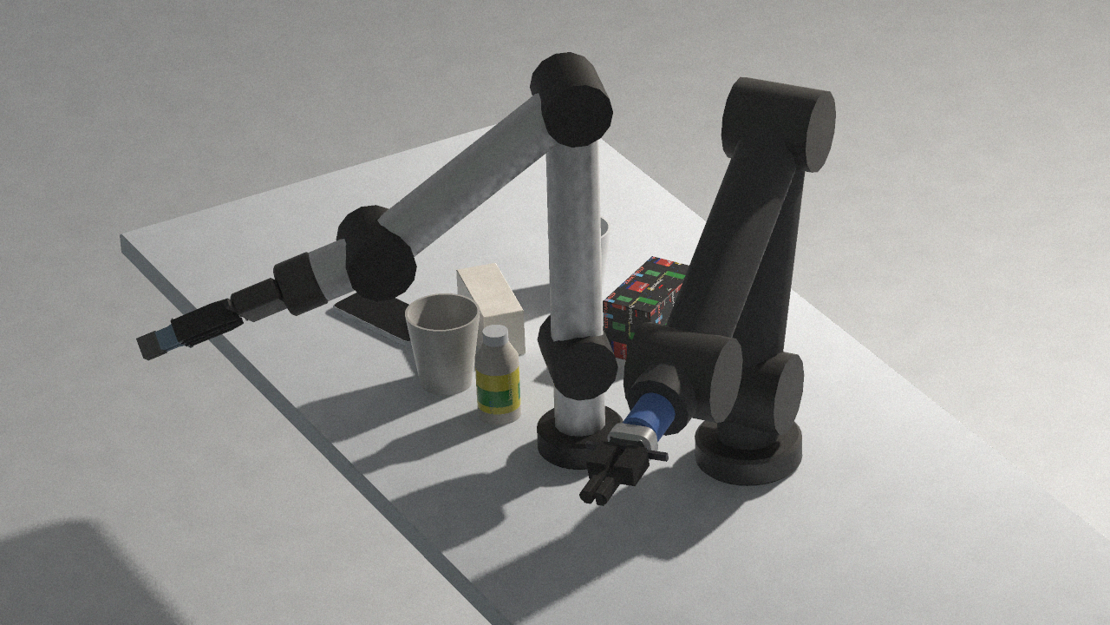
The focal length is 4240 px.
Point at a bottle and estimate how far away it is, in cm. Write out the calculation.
Pixel: (497, 378)
Endpoints: (495, 324), (499, 424)
Span in pixels = √((499 − 495)² + (424 − 324)²) = 100 px
Real span ≈ 12.3 cm
Distance = focal length × real span ÷ span in pixels = 4240 × 12.3 ÷ 100 = 521.5 cm
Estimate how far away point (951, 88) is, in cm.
717.4
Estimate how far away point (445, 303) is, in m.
5.114
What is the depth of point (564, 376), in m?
4.878
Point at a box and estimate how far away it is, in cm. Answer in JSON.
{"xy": [493, 302], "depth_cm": 516.0}
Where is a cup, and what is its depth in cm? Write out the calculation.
Pixel: (444, 341)
Endpoints: (442, 293), (442, 395)
Span in pixels = 395 − 293 = 102 px
Real span ≈ 12.4 cm
Distance = focal length × real span ÷ span in pixels = 4240 × 12.4 ÷ 102 = 515.5 cm
